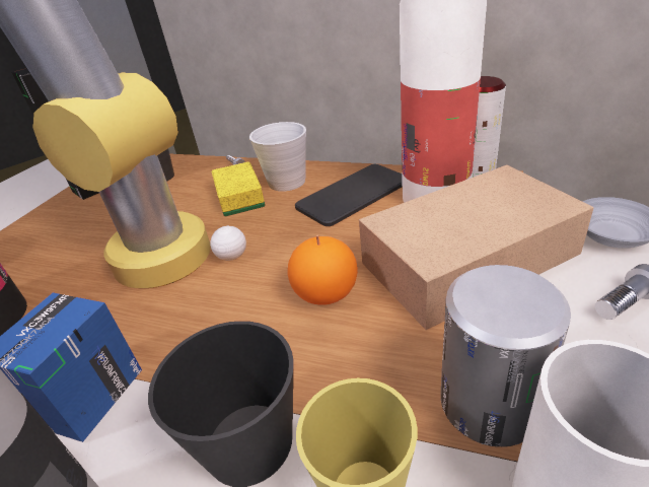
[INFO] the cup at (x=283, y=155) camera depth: 60.8 centimetres
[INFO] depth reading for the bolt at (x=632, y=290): 38.2 centimetres
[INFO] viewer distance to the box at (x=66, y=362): 33.4 centimetres
